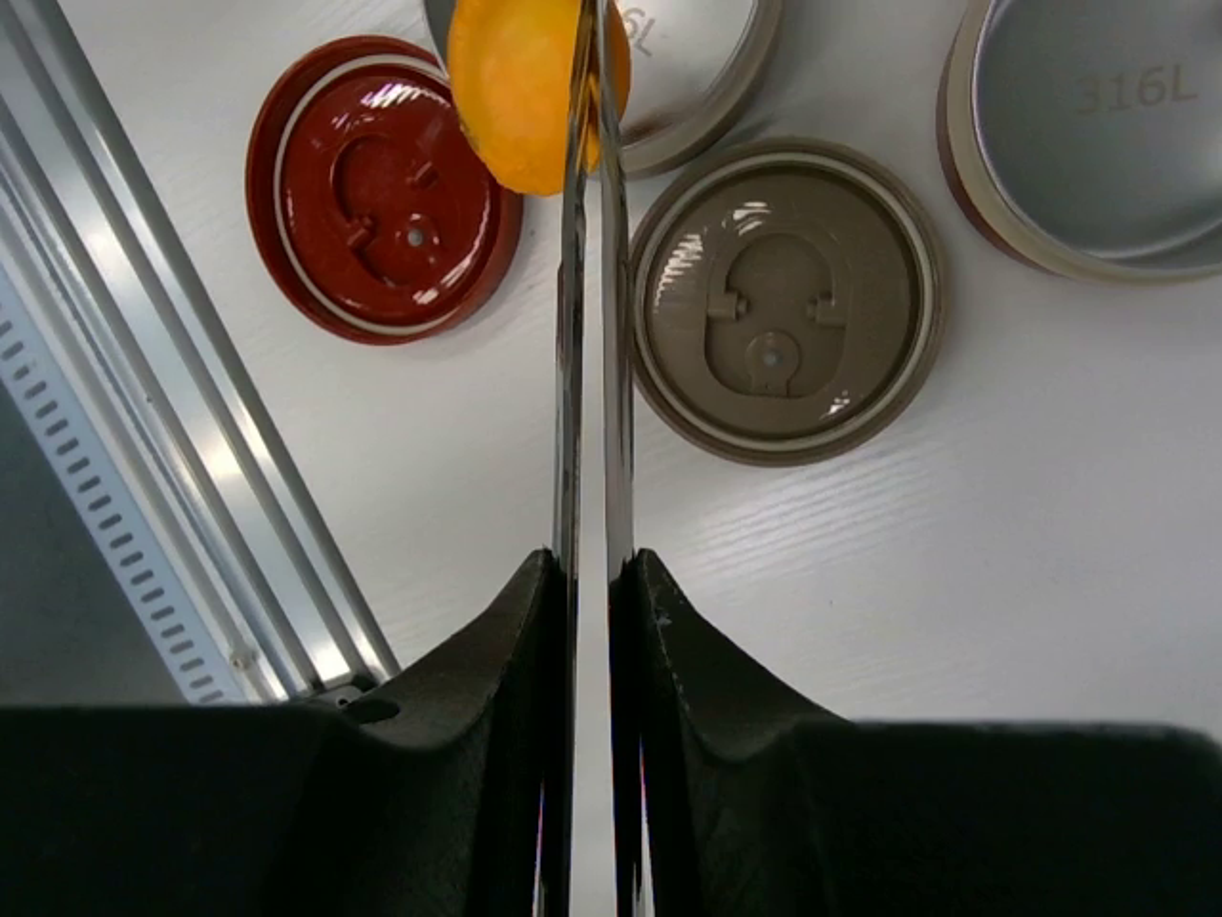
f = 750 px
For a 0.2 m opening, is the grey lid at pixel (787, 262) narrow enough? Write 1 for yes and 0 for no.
1
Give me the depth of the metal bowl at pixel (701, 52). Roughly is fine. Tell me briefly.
Roughly 0.26 m from the viewpoint.
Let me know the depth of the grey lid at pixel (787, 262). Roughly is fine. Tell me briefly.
Approximately 0.27 m.
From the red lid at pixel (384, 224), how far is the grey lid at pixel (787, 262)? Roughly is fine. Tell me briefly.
Best guess: 0.16 m.
